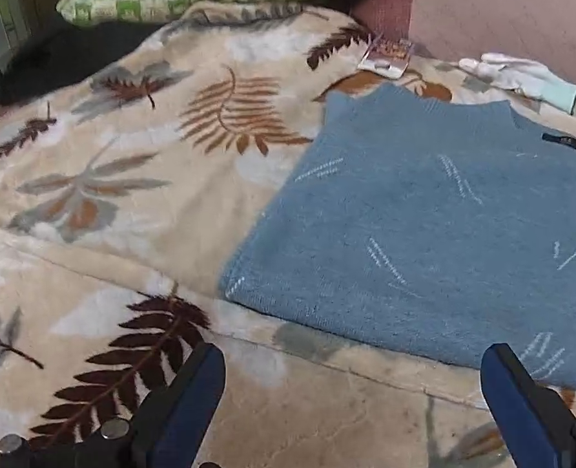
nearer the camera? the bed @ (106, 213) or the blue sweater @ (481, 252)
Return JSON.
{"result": "blue sweater"}
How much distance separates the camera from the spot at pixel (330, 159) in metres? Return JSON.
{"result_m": 0.321}
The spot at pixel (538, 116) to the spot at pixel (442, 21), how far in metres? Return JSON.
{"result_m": 0.203}
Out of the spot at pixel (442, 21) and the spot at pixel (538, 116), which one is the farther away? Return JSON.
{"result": "spot at pixel (442, 21)"}
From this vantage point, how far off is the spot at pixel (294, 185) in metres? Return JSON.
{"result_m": 0.300}
